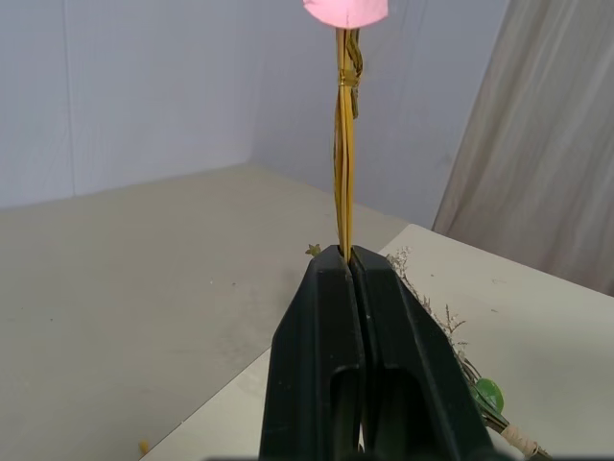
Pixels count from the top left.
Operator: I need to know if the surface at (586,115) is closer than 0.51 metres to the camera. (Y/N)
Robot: N
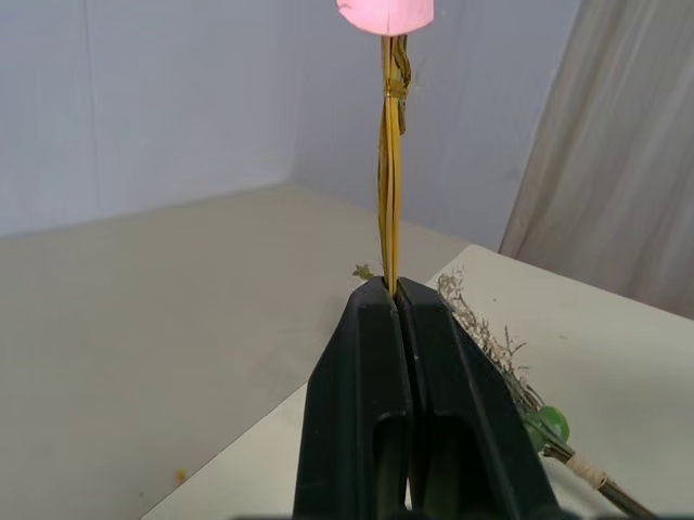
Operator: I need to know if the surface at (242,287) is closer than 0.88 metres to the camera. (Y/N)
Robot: Y
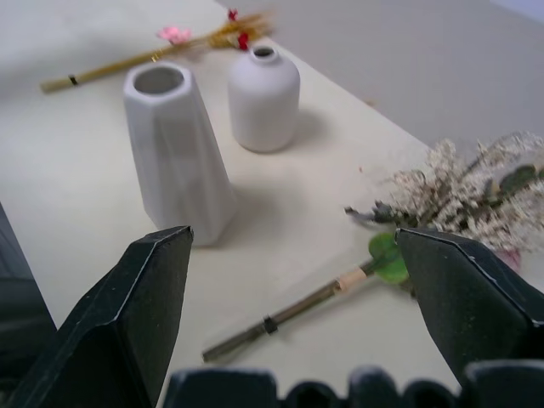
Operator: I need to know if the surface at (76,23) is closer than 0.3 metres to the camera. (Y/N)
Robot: N
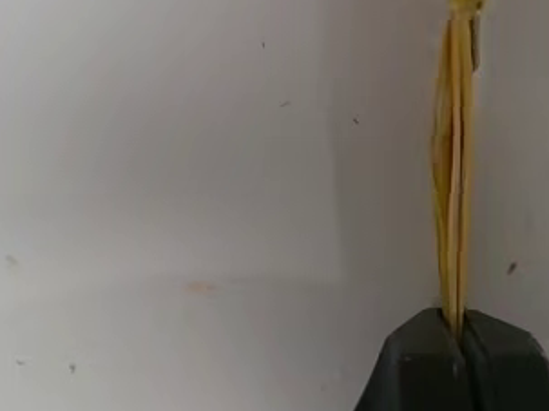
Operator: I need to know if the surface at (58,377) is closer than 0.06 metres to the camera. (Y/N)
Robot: N
